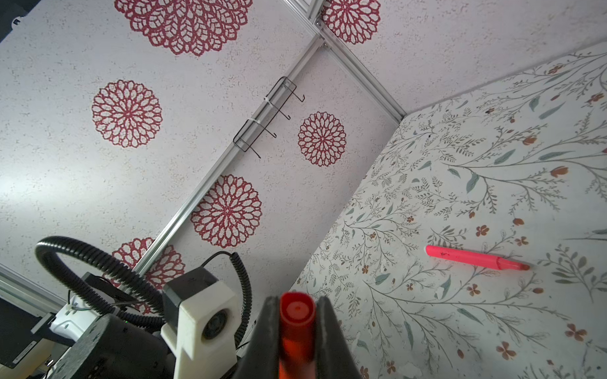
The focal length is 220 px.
Q1. How much distance lies between the spot at column 416, row 338 and the spot at column 182, row 332, point to point in cm?
A1. Roughly 28.9 cm.

Q2. What is the range offset of the spot at column 362, row 101 behind the spot at column 182, row 332 in cm?
A2. Just about 63.4 cm.

Q3. Taking 26 cm as the threshold, is the spot at column 559, row 39 beyond it from the camera? Yes or no?
A3. Yes.

